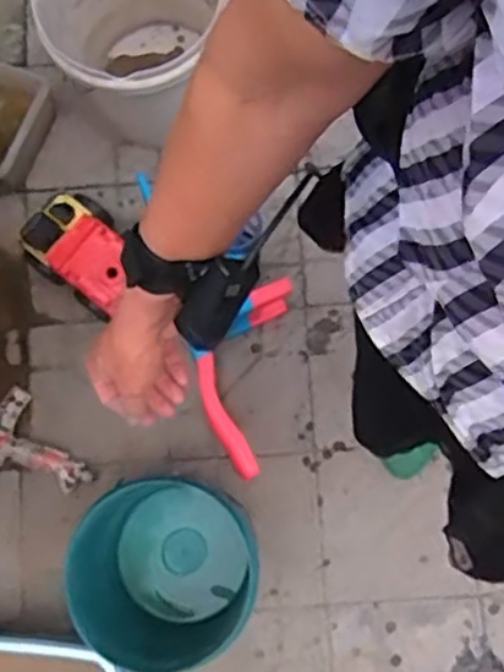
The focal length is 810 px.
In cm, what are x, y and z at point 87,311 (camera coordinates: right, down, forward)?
(-28.2, -4.3, 140.5)

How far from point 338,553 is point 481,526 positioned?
2.310 ft

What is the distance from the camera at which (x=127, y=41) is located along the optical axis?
143.2cm

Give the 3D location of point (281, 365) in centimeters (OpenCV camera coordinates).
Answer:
(5.1, 4.8, 136.0)

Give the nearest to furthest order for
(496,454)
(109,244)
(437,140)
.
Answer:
(437,140)
(496,454)
(109,244)

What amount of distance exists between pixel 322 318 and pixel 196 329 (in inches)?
32.24

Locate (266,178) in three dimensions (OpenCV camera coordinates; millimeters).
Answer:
(9, -95, 486)

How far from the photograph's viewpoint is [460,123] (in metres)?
0.382

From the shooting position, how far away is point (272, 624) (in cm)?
130.5

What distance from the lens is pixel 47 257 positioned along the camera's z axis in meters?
1.297

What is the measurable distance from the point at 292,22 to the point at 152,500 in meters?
1.074

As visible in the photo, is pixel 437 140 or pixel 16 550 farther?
pixel 16 550

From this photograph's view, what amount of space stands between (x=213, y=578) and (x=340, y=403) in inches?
13.74

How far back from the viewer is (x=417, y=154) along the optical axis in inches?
16.78

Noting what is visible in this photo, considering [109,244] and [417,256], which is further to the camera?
[109,244]

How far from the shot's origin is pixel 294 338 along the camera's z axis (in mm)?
1366

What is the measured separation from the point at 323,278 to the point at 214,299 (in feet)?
2.689

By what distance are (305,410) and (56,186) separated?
1.890ft

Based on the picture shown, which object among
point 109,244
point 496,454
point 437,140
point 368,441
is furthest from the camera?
point 109,244

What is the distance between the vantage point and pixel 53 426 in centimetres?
136.4

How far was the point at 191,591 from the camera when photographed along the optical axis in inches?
52.11

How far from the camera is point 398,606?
129.7 centimetres

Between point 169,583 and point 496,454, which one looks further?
point 169,583
